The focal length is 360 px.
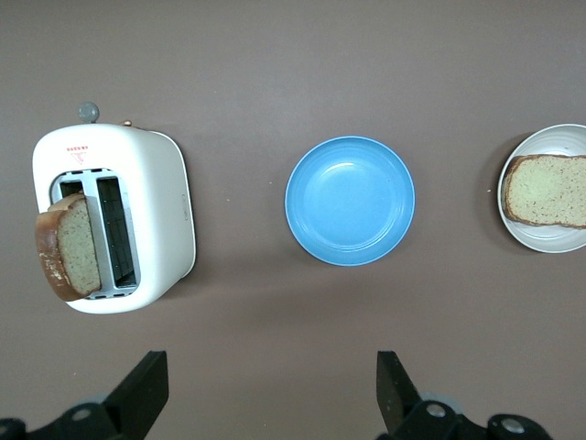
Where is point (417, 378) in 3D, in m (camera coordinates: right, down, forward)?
(0.211, 0.267, 0.610)

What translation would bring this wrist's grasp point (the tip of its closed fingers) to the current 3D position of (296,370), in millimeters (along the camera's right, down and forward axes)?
(11, 189, 441)

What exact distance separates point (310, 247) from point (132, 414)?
44.7cm

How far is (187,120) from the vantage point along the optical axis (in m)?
0.54

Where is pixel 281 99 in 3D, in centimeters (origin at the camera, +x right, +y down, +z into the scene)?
(-2.2, -18.9, 53.9)

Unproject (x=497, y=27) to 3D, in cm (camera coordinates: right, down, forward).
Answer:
(30.3, -29.5, 52.7)

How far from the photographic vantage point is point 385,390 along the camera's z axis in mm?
135

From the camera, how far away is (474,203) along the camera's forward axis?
568mm

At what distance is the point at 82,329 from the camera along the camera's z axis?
59.1cm

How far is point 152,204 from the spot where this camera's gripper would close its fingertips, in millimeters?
303

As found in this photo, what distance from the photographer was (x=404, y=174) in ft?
1.77

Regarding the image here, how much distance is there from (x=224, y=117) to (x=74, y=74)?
0.23 metres

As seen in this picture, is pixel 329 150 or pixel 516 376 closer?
pixel 329 150

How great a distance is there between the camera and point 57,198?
400 millimetres

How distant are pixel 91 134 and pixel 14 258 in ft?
1.09

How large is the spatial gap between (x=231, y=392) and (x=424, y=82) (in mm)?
599

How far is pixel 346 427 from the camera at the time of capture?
623mm

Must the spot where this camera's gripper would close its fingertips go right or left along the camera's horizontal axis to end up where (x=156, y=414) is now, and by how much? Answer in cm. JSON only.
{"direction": "left", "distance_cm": 4.4}

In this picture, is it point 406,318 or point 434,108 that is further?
point 406,318

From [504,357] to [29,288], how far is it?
0.81 metres

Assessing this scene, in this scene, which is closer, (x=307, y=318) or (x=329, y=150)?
(x=329, y=150)

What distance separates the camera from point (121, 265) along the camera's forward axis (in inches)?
17.36

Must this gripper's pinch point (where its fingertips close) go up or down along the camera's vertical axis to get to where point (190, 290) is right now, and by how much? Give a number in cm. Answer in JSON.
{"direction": "down", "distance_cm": 4.6}

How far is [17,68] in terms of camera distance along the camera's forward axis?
527 millimetres

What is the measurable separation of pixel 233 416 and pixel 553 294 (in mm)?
586
